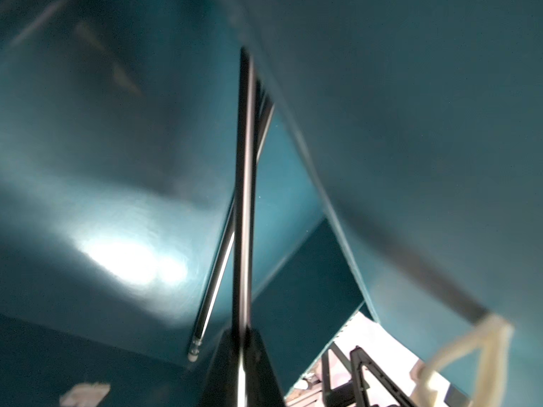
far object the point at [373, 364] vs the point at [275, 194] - The point at [373, 364]
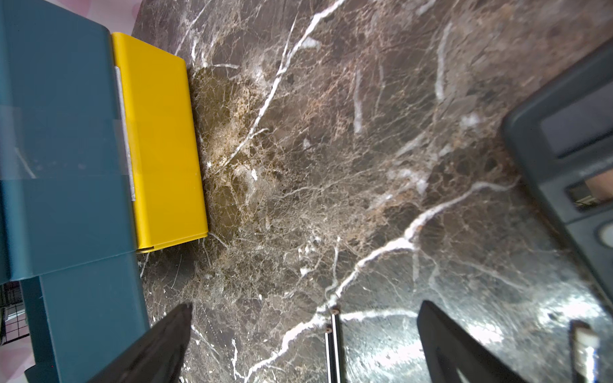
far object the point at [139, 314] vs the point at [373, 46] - The point at [139, 314]
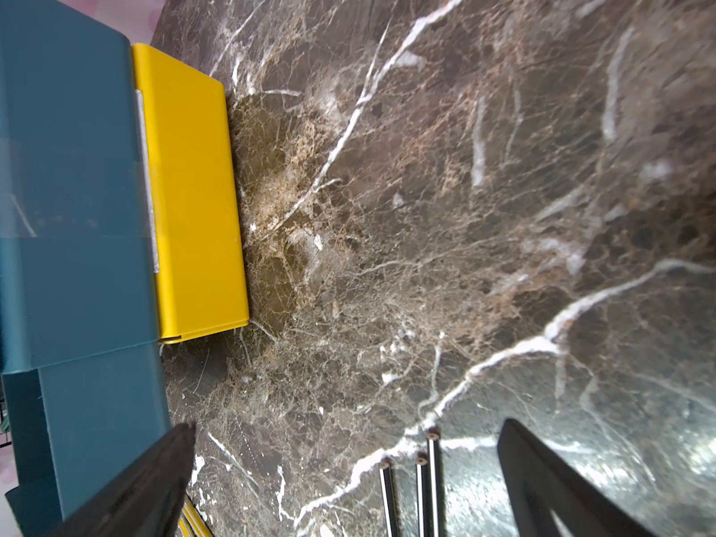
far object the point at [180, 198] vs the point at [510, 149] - The point at [180, 198]
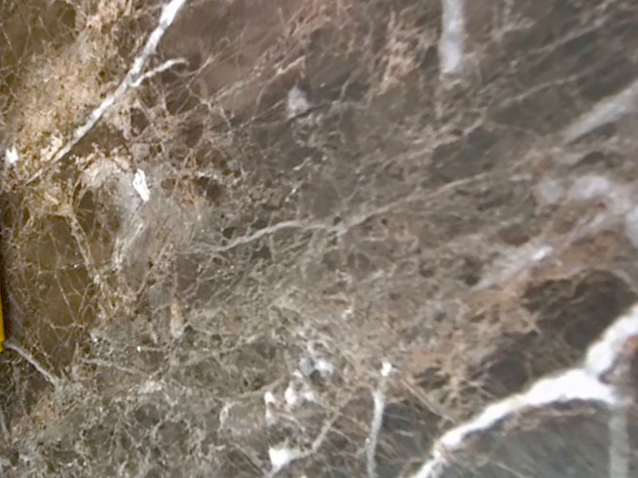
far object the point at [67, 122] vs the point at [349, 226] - The point at [67, 122]
